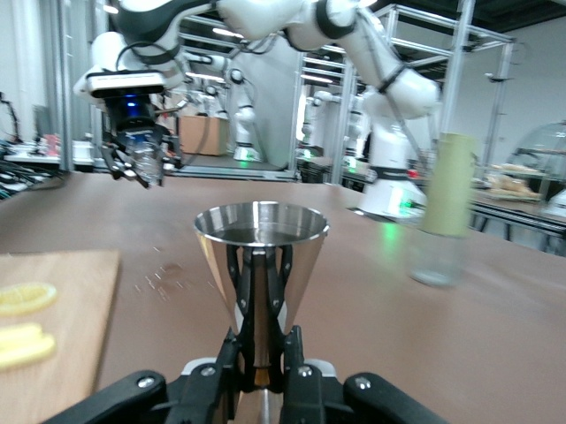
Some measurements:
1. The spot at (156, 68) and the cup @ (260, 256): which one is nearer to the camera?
The cup @ (260, 256).
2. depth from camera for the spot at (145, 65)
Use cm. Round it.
Around 58 centimeters.
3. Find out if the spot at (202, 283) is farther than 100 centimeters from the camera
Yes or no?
No.
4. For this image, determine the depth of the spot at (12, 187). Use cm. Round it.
Around 98 centimeters.
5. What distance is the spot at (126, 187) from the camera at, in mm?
Around 1158 millimeters.
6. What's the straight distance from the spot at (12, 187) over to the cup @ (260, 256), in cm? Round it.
Around 119 centimeters.
